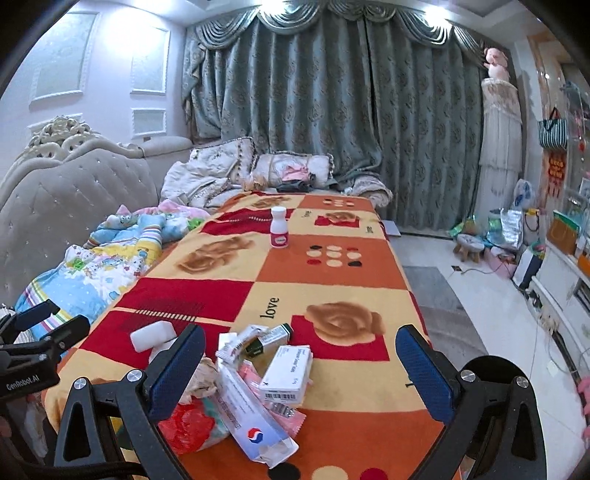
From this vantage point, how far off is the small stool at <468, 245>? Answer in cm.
Approximately 144.7 cm
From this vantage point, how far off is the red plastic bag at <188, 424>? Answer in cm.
Approximately 15.9 cm
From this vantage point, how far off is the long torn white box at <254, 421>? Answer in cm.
Approximately 19.2 cm
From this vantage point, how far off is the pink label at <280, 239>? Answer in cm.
Approximately 60.7 cm
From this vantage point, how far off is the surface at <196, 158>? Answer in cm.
Approximately 186.5 cm
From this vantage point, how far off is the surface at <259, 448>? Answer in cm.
Approximately 17.1 cm
